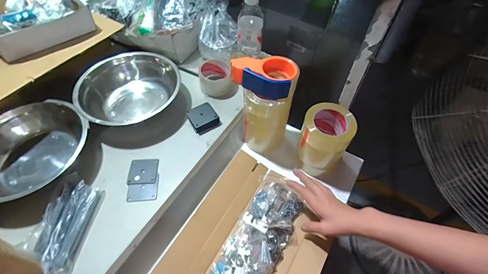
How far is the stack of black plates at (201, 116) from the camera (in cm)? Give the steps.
Edge pixels: (191, 124), (215, 111)
True span ≈ 7.1 cm
Span in pixels = sqrt((215 - 191)^2 + (124 - 111)^2) = 27 px
Focal length ≈ 260 px
Distance = focal length * true span / span in pixels = 260 * 7.1 / 27 = 68.4 cm
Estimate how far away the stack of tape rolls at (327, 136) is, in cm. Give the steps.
Edge pixels: (324, 102), (324, 170)
True span ≈ 16.7 cm
Span in pixels = 170 - 102 = 68 px
Distance = focal length * true span / span in pixels = 260 * 16.7 / 68 = 63.9 cm
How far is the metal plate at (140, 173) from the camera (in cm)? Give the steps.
Edge pixels: (128, 172), (157, 172)
True span ≈ 6.5 cm
Span in pixels = 157 - 128 = 29 px
Distance = focal length * true span / span in pixels = 260 * 6.5 / 29 = 58.3 cm
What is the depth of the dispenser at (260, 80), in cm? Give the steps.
Edge pixels: (231, 77), (298, 77)
True span ≈ 15.0 cm
Span in pixels = 298 - 231 = 67 px
Distance = focal length * true span / span in pixels = 260 * 15.0 / 67 = 58.2 cm
